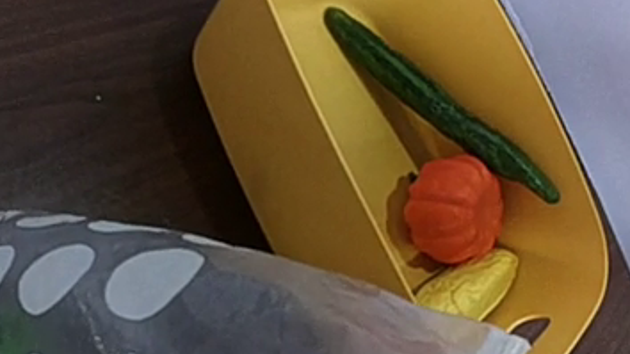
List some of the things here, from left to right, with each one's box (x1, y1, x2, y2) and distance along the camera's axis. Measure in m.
green cucumber: [324, 7, 561, 205]; 0.458 m
orange pumpkin: [404, 155, 504, 265]; 0.418 m
yellow vegetable: [415, 249, 518, 320]; 0.418 m

